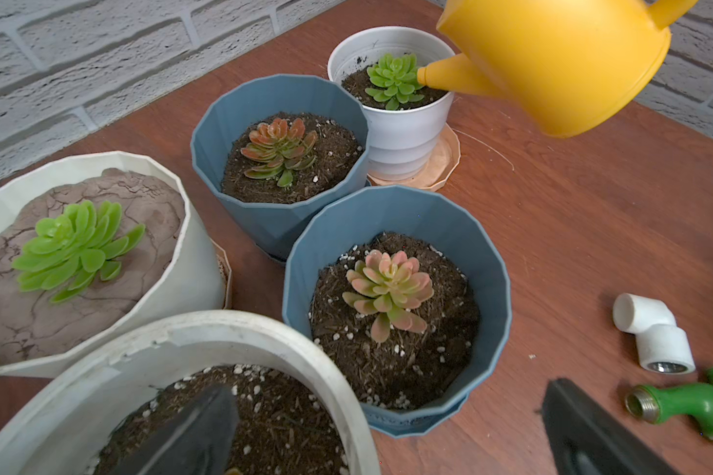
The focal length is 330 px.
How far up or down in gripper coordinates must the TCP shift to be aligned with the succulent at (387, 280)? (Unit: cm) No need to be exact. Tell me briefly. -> Go 6 centimeters down.
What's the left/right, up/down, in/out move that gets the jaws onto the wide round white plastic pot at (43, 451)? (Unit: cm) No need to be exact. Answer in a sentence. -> In the tool frame, the wide round white plastic pot at (43, 451) is offset from the fingertips by 15 centimeters to the left, 7 centimeters down and 2 centimeters forward.
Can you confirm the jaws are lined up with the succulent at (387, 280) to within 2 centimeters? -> no
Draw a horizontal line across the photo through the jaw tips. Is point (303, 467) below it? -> Yes.
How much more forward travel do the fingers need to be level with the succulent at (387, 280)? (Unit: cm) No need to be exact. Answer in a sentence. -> The fingertips would draw level with the succulent at (387, 280) after a forward move of 12 centimeters.
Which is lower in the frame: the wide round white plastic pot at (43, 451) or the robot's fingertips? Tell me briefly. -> The wide round white plastic pot at (43, 451) is lower in the frame.
